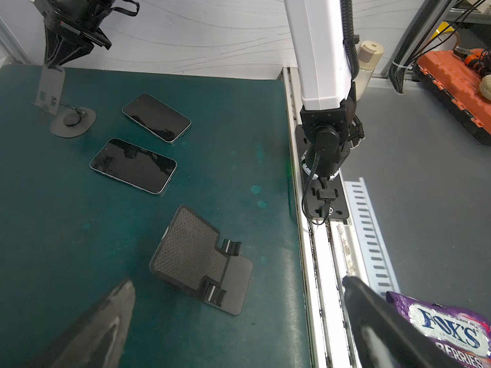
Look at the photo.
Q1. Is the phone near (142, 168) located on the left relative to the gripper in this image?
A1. Yes

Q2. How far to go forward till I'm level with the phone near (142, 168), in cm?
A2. Around 28.8 centimeters

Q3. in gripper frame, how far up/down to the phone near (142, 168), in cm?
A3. Down: 9.1 centimeters

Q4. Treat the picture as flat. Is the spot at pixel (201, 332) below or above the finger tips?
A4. Below

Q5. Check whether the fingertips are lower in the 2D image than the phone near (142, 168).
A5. Yes

